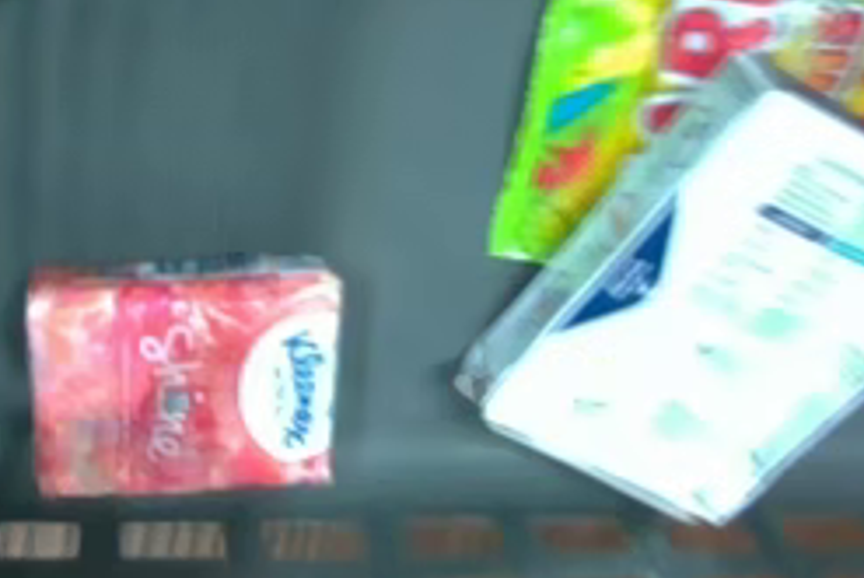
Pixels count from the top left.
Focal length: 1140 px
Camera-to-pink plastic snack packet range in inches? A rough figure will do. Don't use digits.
eleven inches
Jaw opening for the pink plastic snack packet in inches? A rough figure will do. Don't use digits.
three inches
